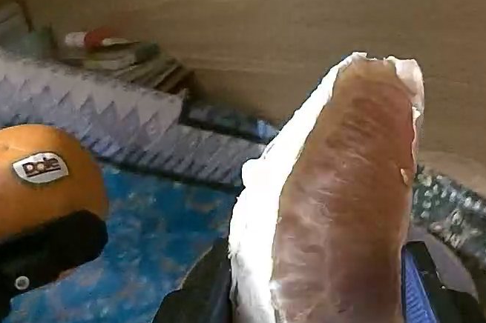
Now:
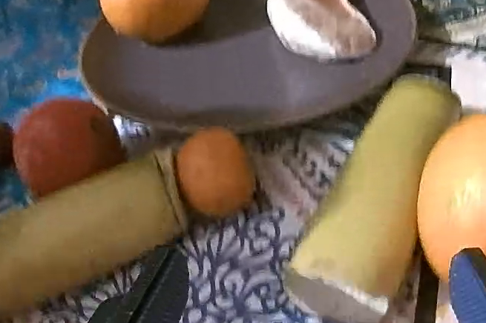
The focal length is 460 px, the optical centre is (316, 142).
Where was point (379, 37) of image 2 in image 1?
out of view
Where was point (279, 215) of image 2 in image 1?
out of view
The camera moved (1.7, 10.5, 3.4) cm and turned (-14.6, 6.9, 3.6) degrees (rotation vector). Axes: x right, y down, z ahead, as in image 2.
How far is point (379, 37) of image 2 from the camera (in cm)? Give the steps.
Match in image 1: out of view, so can't triangulate
Depth ≈ 24.8 cm
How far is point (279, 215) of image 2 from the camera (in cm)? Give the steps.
Match in image 1: out of view, so can't triangulate
Depth ≈ 18.0 cm
